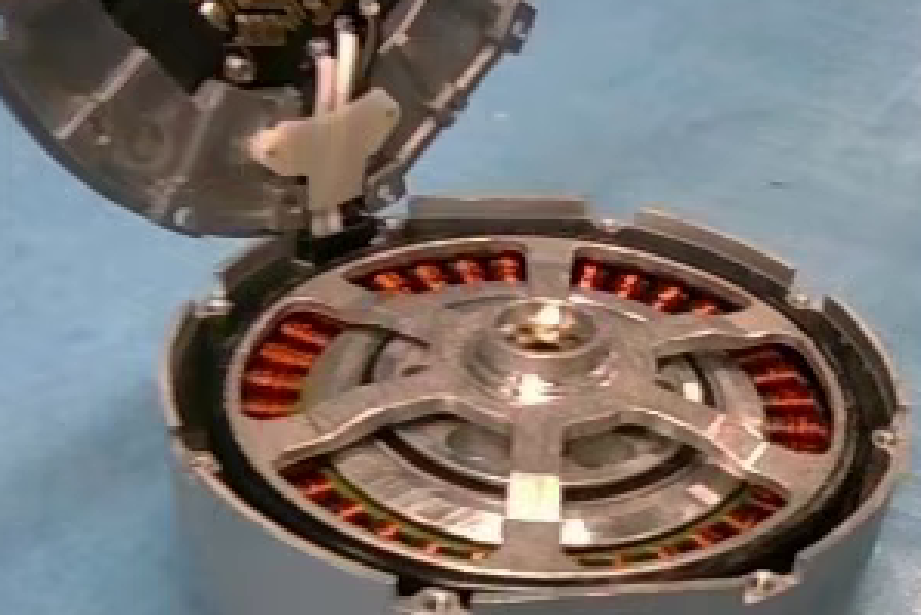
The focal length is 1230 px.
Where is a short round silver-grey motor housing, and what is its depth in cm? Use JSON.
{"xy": [542, 428], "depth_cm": 14.9}
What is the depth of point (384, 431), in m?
0.151
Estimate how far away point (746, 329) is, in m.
0.172
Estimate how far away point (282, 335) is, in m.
0.166
